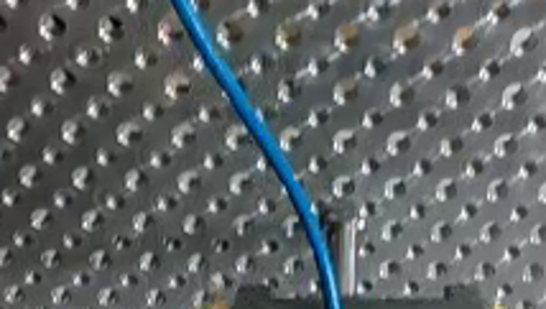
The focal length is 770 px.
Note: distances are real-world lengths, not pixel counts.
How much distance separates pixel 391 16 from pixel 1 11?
13.2cm

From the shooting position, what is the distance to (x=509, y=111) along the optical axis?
27.4 centimetres

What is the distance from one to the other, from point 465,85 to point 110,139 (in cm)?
13.2

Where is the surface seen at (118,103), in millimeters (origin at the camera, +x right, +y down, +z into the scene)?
(-55, -18, 288)

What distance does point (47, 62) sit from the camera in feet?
0.929

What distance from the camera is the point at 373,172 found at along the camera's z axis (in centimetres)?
29.2

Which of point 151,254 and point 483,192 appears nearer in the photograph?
point 483,192

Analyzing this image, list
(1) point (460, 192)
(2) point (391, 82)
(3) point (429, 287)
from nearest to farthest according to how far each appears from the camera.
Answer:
(2) point (391, 82), (1) point (460, 192), (3) point (429, 287)

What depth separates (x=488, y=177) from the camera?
28.9 cm

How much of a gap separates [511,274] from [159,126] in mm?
155

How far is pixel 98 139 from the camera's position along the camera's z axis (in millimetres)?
297

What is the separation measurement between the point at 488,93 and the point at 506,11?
0.030m

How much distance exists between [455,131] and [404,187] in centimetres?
3.1

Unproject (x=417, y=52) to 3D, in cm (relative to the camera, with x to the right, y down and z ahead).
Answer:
(5.0, -3.5, 26.6)

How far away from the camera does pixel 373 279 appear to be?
1.050 feet

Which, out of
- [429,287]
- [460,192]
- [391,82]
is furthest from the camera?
[429,287]

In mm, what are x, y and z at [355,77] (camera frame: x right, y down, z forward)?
(29, -27, 274)

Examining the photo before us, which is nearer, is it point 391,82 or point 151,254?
point 391,82

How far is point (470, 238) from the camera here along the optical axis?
304 millimetres

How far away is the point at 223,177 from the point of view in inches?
11.83

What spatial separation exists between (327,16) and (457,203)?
9.1 cm

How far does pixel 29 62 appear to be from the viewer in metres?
0.284
